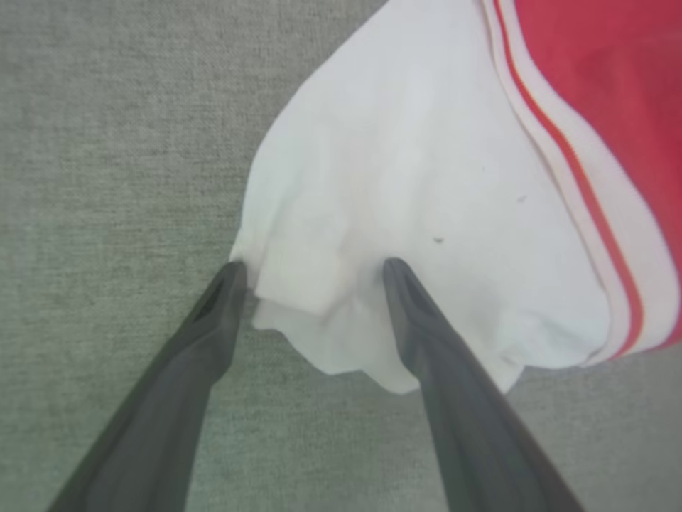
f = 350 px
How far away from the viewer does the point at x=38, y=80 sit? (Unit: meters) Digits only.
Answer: 0.092
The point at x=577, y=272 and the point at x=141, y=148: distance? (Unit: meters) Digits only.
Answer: 0.145
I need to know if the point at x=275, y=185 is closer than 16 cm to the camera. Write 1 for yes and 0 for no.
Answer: 1
